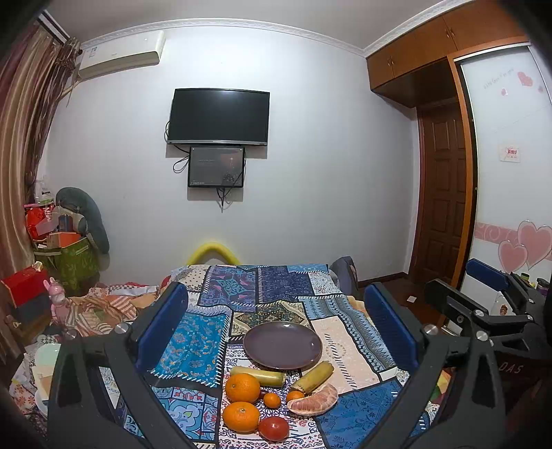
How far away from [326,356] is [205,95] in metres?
1.624

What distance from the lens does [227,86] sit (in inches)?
53.61

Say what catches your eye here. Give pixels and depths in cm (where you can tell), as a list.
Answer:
- empty purple plate (282, 344): 47.2 cm
- red tomato (273, 428)
- peeled grapefruit segment (313, 401): 27.0 cm
- pink toy (60, 304)
- cloth (345, 349): 45.3 cm
- green bin (74, 259)

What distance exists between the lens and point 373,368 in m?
0.370

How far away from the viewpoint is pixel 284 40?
4.554ft

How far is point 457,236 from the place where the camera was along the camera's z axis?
4.799 ft

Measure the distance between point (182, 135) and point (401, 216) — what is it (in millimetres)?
2202

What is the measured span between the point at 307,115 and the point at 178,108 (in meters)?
1.005

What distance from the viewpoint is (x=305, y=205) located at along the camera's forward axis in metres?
1.677

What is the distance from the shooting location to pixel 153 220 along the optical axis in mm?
1374

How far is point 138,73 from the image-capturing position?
111.9 cm

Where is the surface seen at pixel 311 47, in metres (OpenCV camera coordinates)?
(0.324, -1.637, 1.461)

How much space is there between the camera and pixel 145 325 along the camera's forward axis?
0.072 meters

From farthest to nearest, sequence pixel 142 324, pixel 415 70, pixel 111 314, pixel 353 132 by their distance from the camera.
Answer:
pixel 353 132, pixel 415 70, pixel 111 314, pixel 142 324

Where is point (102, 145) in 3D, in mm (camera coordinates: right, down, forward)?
(-1357, -602, 1150)

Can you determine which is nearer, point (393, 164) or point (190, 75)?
point (190, 75)

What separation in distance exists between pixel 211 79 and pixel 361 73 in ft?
4.758

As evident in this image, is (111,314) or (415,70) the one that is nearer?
(111,314)
